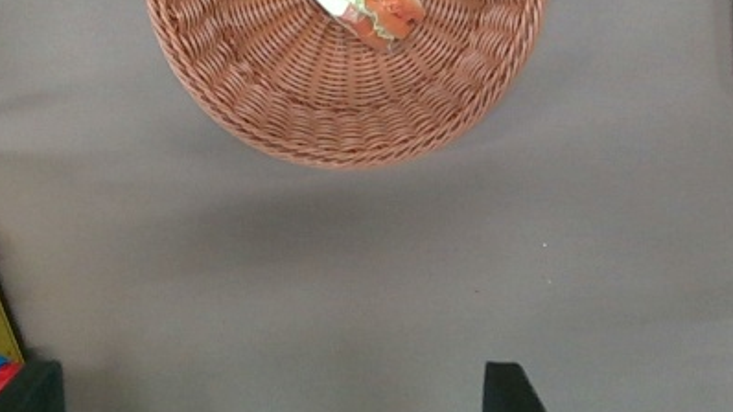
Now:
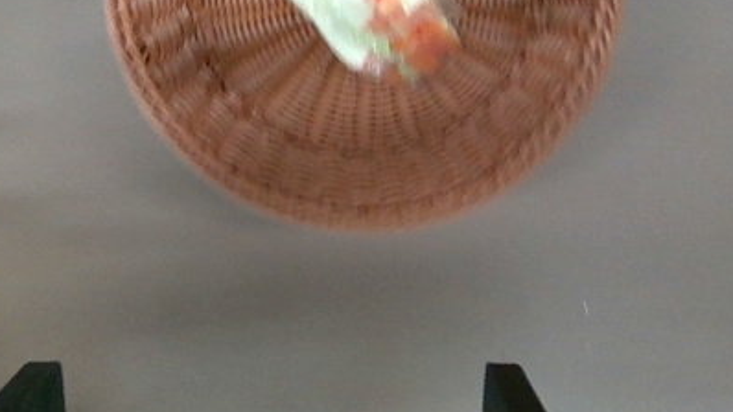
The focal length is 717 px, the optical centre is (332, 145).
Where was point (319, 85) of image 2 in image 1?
[314, 55]
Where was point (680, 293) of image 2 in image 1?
[623, 230]
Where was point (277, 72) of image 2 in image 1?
[280, 45]
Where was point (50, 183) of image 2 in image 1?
[93, 144]
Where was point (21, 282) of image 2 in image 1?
[66, 232]
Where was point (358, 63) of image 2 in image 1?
[339, 14]
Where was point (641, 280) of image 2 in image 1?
[590, 219]
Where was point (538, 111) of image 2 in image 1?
[490, 66]
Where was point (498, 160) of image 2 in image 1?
[459, 108]
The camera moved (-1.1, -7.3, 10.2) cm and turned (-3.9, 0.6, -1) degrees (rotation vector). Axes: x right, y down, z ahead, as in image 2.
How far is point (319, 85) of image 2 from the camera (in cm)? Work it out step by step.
In image 1: (314, 55)
Lens distortion: small
With the camera's turn undone = (314, 55) rotated by (3.9, -0.6, 1) degrees = (308, 5)
Parallax in y = 5 − 85 = -80 px
Pixels from centre = 5 − 145 = -140 px
Depth = (focal length × move down − pixels from centre × move ahead) / parallax = (717 × (-7.3) − (-140) × 10.2) / (-80) = (-5234.1 − (-1428)) / (-80) = -3806.1 / (-80) = 47.6 cm
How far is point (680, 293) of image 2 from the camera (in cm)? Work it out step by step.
In image 1: (623, 230)
Lens distortion: small
With the camera's turn undone = (623, 230) rotated by (3.9, -0.6, 1) degrees = (612, 186)
Parallax in y = 186 − 293 = -107 px
Pixels from centre = 186 − 145 = 41 px
Depth = (focal length × move down − pixels from centre × move ahead) / parallax = (717 × (-7.3) − 41 × 10.2) / (-107) = (-5234.1 − 418.2) / (-107) = -5652.3 / (-107) = 52.8 cm
